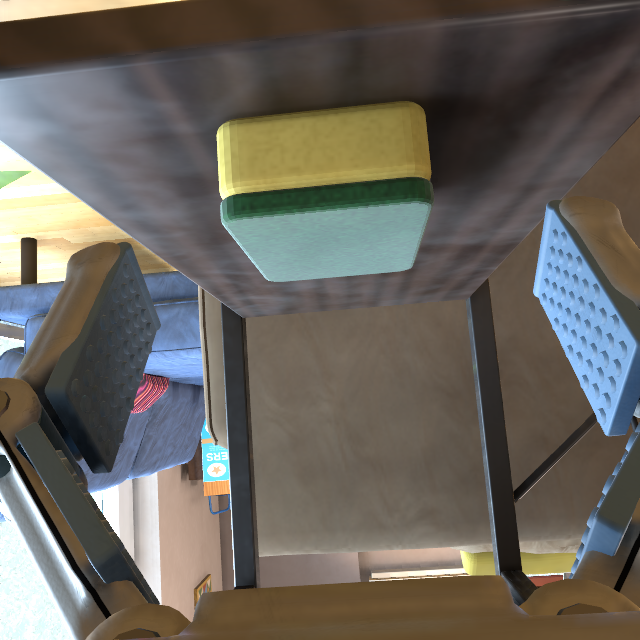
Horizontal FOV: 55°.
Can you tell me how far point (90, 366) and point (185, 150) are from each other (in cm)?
11.5

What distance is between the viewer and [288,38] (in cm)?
15.0

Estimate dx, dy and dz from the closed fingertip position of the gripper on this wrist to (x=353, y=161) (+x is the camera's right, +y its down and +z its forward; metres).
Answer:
(0.005, -0.036, 0.042)

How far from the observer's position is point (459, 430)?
27.32 inches

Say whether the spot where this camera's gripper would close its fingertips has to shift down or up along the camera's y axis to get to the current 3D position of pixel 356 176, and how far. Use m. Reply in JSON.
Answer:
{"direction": "up", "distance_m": 0.032}

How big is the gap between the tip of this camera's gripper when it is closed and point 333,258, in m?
0.100

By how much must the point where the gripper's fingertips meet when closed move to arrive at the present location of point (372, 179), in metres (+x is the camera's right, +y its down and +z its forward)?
(0.011, -0.031, 0.043)

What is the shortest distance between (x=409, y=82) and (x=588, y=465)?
0.619 metres

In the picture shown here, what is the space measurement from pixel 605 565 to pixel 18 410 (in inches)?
3.43

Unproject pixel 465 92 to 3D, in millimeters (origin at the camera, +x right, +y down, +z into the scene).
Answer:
(43, -67, 180)

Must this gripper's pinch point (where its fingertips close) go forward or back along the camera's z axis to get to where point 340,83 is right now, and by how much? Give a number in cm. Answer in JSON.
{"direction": "forward", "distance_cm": 3.4}

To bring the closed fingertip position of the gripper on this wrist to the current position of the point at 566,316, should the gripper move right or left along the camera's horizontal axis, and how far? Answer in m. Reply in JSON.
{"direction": "right", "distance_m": 0.045}

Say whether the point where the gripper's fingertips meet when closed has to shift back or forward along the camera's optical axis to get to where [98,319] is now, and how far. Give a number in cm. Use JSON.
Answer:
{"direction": "back", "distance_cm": 2.1}

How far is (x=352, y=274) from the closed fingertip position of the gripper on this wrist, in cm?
13.1

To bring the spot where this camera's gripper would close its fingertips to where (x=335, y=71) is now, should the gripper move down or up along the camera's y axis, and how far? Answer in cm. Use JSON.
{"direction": "up", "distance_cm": 5.6}

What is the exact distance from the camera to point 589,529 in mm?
80

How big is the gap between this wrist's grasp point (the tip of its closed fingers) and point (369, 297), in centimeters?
37.3

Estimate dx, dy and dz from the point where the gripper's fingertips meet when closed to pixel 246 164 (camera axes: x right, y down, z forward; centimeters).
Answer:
(-2.6, -3.6, 4.5)

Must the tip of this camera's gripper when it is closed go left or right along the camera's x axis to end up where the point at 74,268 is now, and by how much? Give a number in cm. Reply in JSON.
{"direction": "left", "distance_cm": 5.5}

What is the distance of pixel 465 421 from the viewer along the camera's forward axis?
695mm
